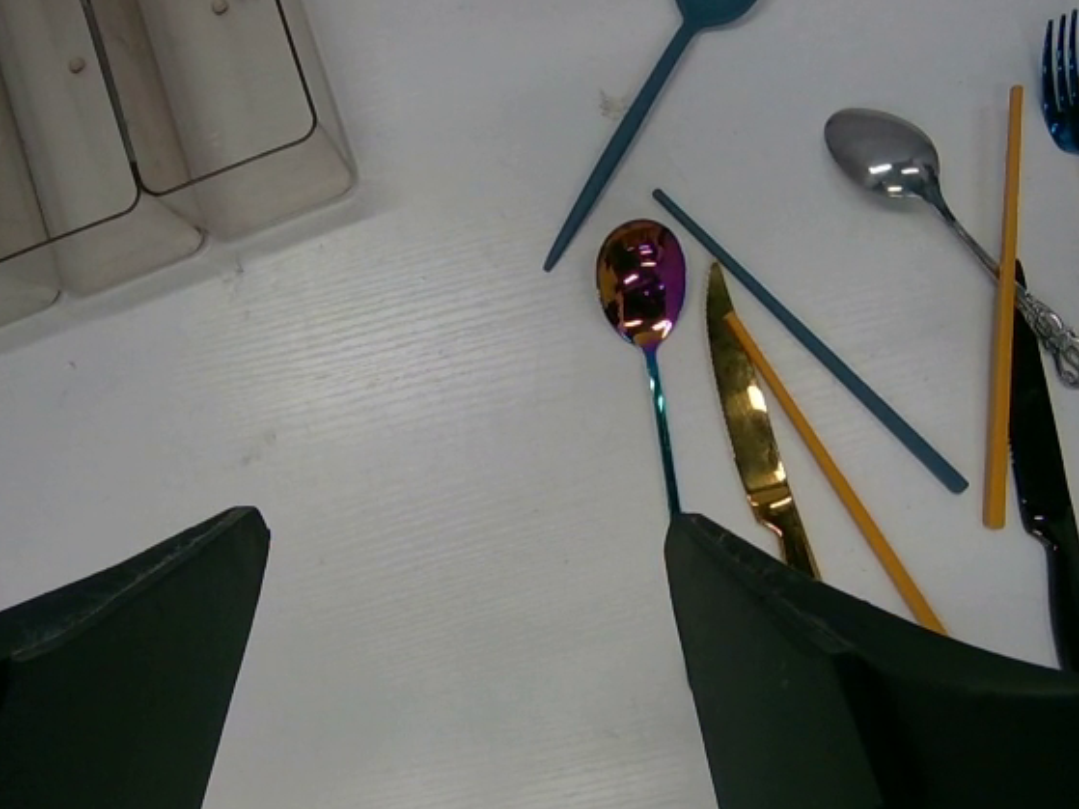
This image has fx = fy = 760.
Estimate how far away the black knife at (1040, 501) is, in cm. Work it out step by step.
True size ≈ 2.0 cm
Edge pixels: (1019, 506), (1068, 496)
Apparent size = √((1068 − 1019)² + (506 − 496)²) = 50 px
Depth = focal length × true size / apparent size = 760 × 2.0 / 50 = 30.4 cm
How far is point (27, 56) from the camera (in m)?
0.376
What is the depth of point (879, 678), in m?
0.070
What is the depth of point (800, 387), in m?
0.331
